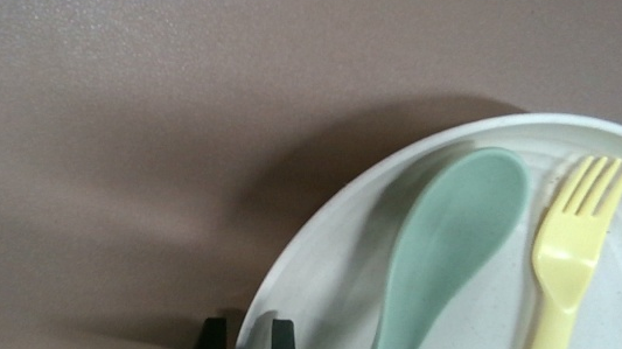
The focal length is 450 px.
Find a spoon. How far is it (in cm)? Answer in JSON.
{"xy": [448, 246], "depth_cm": 16.2}
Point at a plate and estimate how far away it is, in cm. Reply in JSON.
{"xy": [332, 270], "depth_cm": 16.9}
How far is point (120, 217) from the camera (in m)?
0.154
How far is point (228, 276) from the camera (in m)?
0.165
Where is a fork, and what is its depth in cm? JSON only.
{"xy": [565, 281], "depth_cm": 17.4}
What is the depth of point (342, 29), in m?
0.151
